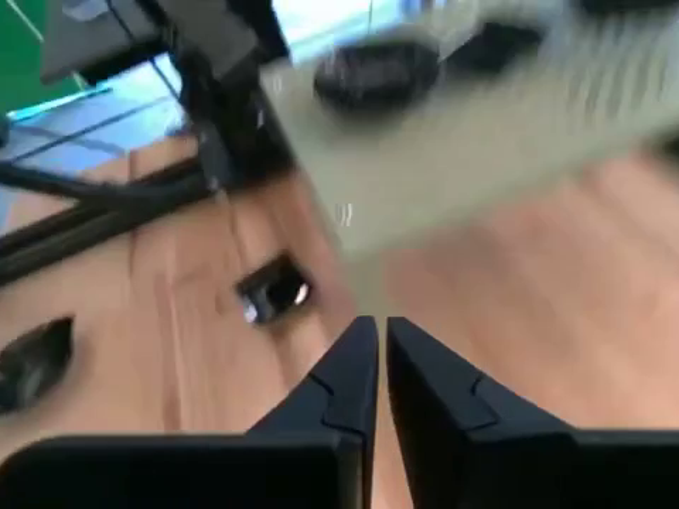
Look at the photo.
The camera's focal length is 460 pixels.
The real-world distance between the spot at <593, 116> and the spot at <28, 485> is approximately 289 mm.
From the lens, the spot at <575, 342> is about 328 mm away.
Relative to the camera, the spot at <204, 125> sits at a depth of 494 mm.
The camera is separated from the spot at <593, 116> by 253 mm.
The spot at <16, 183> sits 466 mm from the camera.
